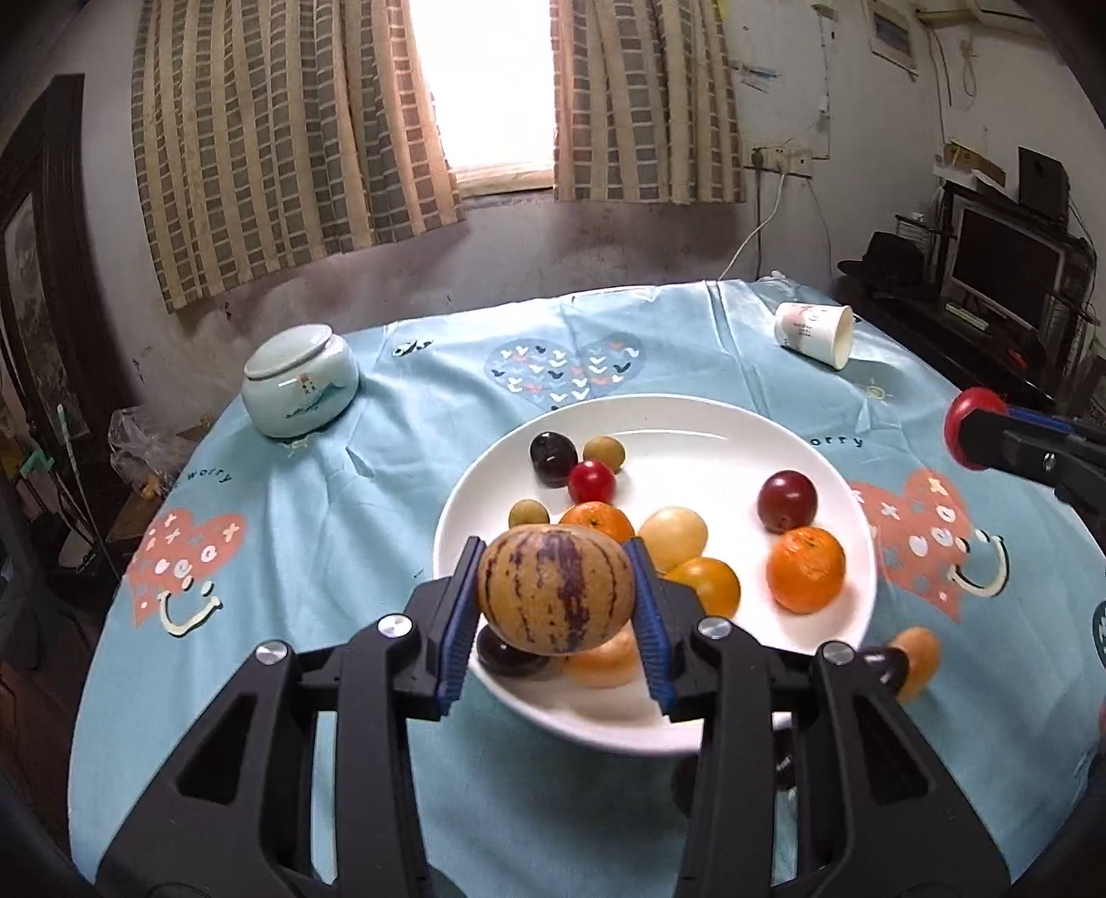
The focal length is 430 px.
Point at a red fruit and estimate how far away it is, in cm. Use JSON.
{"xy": [589, 481], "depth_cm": 25.5}
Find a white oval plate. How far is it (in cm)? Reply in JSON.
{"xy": [704, 456], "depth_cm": 29.7}
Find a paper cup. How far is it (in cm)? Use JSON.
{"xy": [820, 331], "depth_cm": 37.3}
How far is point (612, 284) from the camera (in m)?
1.041
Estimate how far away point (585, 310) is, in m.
0.531
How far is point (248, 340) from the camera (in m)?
0.935
